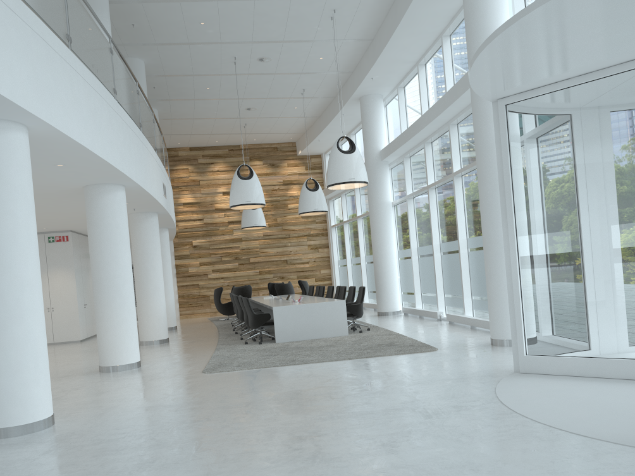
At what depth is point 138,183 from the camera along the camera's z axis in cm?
965

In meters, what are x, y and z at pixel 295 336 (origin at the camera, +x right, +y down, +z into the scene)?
(-0.44, 1.98, 11.16)

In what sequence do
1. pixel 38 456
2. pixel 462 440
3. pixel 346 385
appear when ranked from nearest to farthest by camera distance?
1. pixel 462 440
2. pixel 38 456
3. pixel 346 385

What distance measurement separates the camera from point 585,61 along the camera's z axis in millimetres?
5455

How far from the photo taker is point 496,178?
27.7ft

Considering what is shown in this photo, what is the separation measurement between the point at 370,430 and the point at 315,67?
12.1 m

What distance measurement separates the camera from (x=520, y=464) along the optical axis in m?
3.49

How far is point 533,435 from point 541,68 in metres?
3.49

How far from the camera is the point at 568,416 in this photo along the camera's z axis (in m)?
4.45

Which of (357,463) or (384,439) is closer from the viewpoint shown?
(357,463)

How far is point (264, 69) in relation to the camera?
48.8 ft

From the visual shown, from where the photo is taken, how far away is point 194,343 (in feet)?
40.9

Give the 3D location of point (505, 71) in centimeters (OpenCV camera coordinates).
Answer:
(181, -161, 554)

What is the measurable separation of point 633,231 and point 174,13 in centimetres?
945

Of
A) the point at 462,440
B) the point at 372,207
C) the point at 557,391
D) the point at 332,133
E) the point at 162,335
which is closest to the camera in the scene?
the point at 462,440

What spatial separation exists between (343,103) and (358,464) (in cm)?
1410

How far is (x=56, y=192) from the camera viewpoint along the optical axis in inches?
383

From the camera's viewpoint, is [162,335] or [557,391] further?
[162,335]

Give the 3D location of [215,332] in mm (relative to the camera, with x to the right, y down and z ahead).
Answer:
(-2701, 2507, 14686)

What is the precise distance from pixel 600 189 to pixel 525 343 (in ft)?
6.04

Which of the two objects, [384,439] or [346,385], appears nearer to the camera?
[384,439]

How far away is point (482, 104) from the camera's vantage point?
338 inches

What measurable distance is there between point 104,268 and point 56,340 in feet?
24.3
